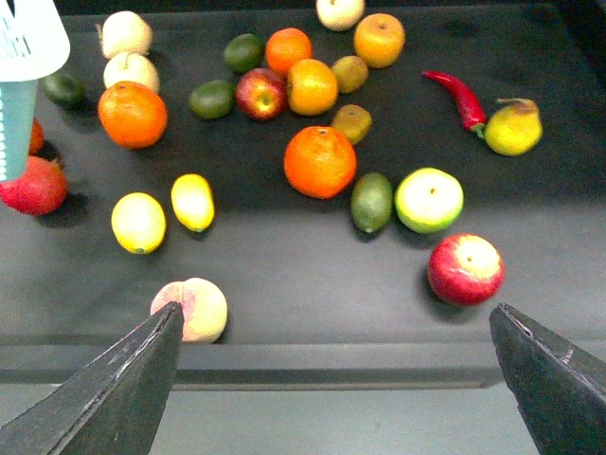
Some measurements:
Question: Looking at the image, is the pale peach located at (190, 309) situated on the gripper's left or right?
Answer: Left, that's it.

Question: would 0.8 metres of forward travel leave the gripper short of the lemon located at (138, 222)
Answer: no

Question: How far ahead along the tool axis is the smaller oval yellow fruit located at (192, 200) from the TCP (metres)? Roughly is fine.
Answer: Something like 0.38 metres.

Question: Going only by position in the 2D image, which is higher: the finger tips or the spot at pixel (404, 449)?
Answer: The finger tips are higher in the 2D image.

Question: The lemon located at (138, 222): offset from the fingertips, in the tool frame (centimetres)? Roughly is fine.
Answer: In the gripper's own frame, the offset from the fingertips to the lemon located at (138, 222) is 22 centimetres to the left, 16 centimetres down and 34 centimetres forward.

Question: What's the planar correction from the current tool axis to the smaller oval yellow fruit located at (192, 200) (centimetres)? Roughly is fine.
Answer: In the tool frame, pointing the fingers straight at the smaller oval yellow fruit located at (192, 200) calls for a shift of 16 centimetres to the left and 14 centimetres down.

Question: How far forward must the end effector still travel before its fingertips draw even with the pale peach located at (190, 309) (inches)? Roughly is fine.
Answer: I'd say 9 inches.

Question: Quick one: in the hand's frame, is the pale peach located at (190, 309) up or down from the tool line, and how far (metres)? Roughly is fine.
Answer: In the gripper's frame, the vertical correction needed to align with the pale peach located at (190, 309) is 0.21 metres down.

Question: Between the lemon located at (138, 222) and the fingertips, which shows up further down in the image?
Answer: The fingertips are further down in the image.

